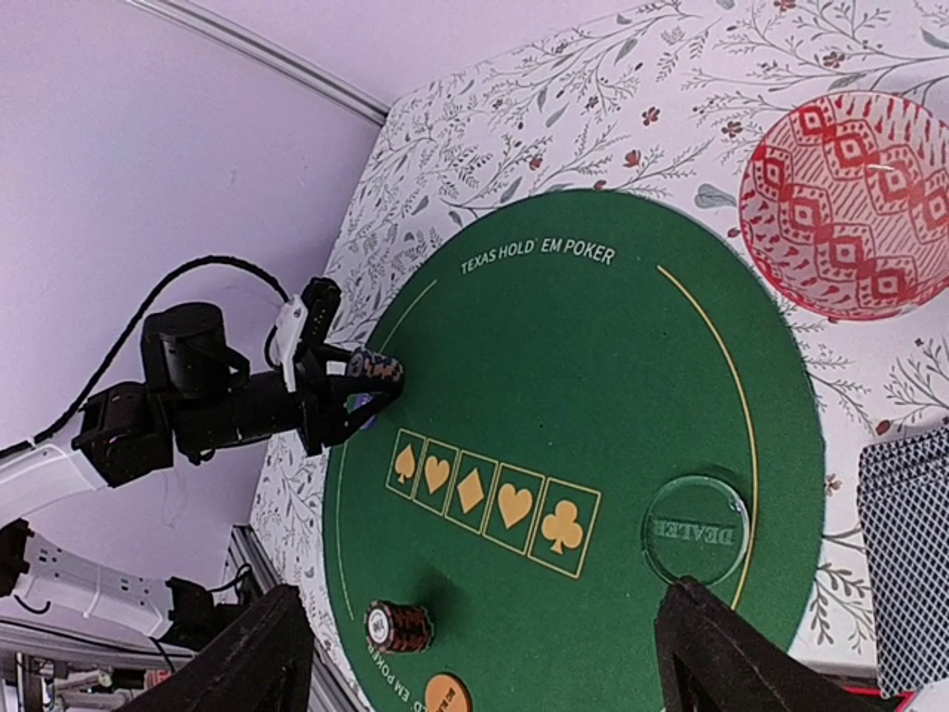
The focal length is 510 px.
- Determine the left-right offset of the checkered cloth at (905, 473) from the fingertips.
- For the fingers to line up with the checkered cloth, the hand should shift 7.1 inches to the right.
- how far ahead of the gripper tips is the checkered cloth along its axis
- The axial distance from the jaws to the checkered cloth is 2.2 inches.
